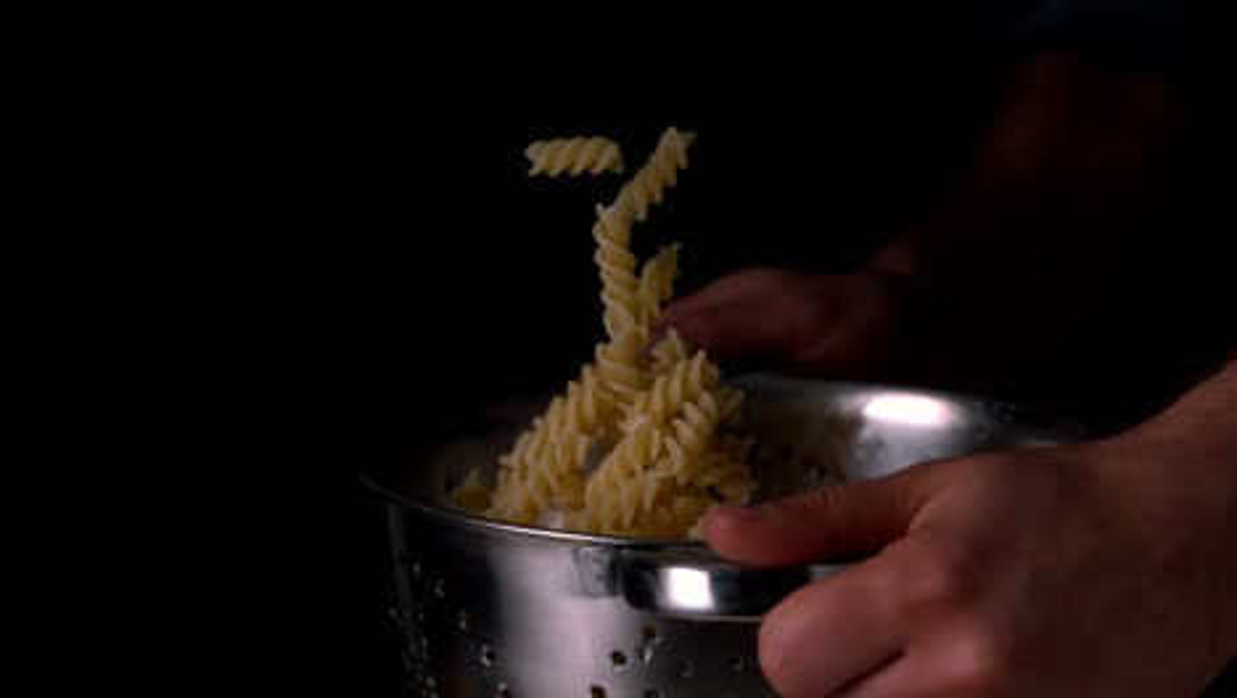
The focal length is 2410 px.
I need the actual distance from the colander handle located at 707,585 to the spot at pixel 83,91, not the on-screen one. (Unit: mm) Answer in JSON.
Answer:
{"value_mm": 503}
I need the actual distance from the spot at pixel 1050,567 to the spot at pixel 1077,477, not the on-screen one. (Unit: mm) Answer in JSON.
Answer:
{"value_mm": 39}
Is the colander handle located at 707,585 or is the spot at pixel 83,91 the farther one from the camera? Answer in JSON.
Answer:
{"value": "spot at pixel 83,91"}
